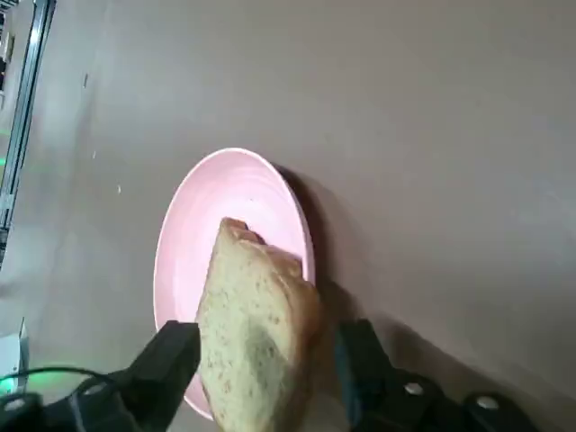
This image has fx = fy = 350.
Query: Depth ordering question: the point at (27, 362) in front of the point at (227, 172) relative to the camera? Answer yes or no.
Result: no
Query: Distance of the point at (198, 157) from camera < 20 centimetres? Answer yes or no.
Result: no
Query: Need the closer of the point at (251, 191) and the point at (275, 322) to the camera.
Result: the point at (275, 322)
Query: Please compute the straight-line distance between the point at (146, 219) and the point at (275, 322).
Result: about 31.4 centimetres
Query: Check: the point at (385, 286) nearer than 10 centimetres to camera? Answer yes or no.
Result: no
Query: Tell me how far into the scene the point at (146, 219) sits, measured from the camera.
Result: about 43.3 centimetres
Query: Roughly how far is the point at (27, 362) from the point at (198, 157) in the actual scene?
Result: about 82.9 centimetres
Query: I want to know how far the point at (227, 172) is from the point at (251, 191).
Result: about 3.0 centimetres
